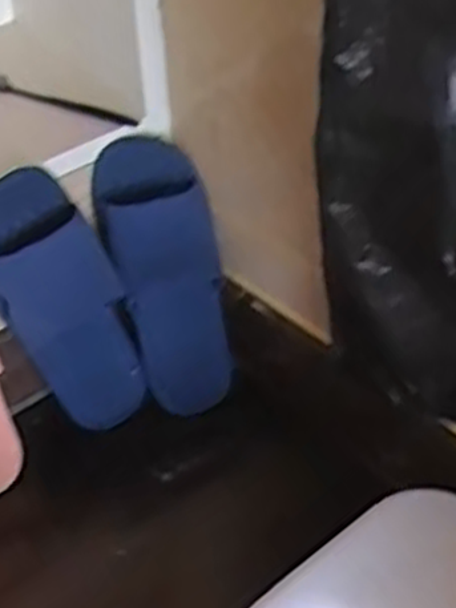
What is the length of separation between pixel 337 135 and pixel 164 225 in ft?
0.890

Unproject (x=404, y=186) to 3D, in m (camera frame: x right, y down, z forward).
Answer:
(0.117, -0.078, 0.642)

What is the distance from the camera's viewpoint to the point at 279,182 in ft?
3.130

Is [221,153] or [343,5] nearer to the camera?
[343,5]

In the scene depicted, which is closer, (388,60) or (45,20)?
(388,60)

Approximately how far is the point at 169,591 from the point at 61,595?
0.094 meters

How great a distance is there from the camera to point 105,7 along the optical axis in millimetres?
899

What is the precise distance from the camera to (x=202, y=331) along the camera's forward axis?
0.912 m

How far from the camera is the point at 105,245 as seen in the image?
86.3 cm

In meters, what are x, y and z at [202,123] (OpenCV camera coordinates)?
(-0.024, -0.173, 0.912)

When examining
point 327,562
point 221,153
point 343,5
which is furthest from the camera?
point 221,153

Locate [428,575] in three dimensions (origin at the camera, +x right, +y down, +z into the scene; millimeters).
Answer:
(147, 199, 720)

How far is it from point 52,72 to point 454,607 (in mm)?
594

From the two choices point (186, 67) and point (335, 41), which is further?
point (186, 67)

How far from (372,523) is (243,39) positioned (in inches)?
17.12

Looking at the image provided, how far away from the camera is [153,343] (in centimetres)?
90.5

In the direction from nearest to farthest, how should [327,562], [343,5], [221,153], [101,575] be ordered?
[343,5] → [327,562] → [101,575] → [221,153]

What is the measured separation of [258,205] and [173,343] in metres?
0.170

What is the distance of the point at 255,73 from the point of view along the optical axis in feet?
2.928

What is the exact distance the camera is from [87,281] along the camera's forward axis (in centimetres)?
83.3

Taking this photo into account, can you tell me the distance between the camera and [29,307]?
836mm

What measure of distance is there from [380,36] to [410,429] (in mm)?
364

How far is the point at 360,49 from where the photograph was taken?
22.76 inches
